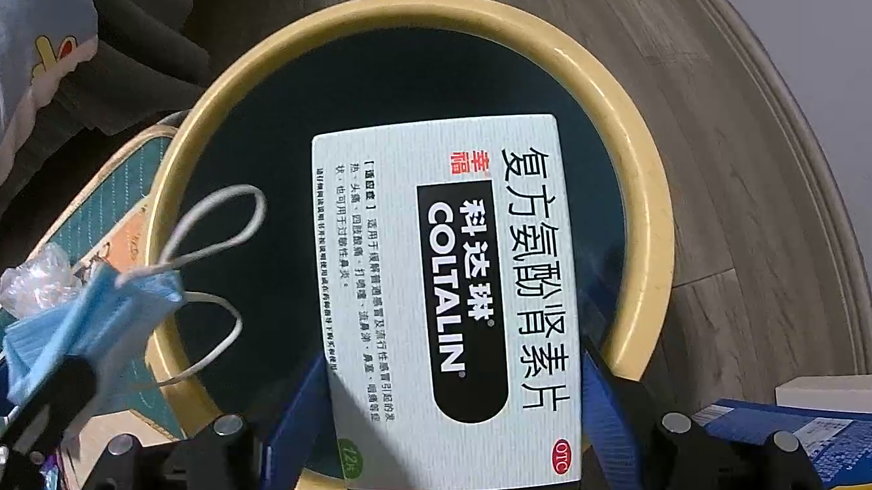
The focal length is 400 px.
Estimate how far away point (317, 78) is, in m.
0.221
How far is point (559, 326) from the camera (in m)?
0.102
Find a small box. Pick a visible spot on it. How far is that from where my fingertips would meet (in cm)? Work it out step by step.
Where the fingertips would meet: pixel (456, 356), depth ≈ 12.9 cm
Small box: pixel (448, 293), depth ≈ 10.4 cm
Forward = object depth − fingertip depth = 10.4 − 12.9 = -2.5 cm
Right of the fingertips ≈ -0.2 cm
Down from the fingertips ≈ -2.4 cm
Distance = √(forward² + right² + down²) = √((-2.5)² + (-0.2)² + (-2.4)²) = 3.5 cm
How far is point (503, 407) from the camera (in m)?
0.102
